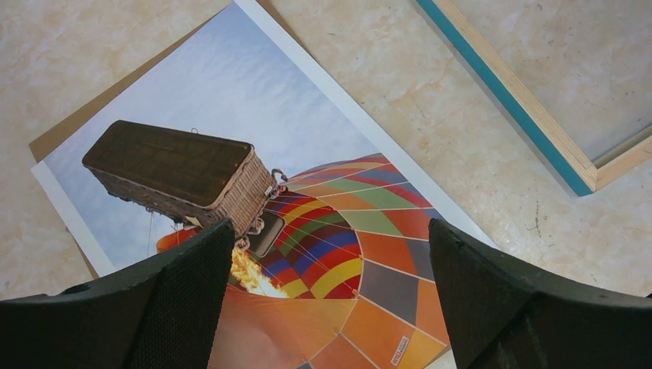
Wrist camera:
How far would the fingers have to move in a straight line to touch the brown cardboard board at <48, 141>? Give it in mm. Approx. 377 millimetres
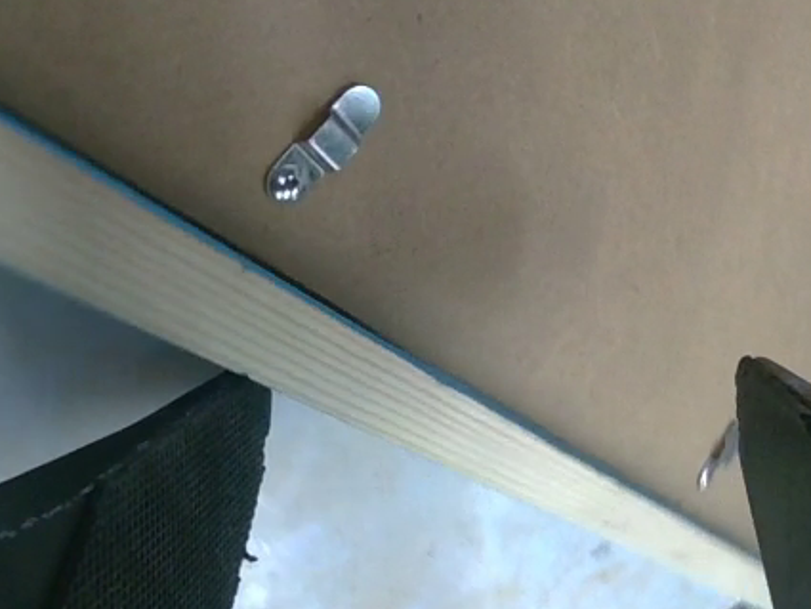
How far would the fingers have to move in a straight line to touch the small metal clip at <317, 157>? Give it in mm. Approx. 51 millimetres
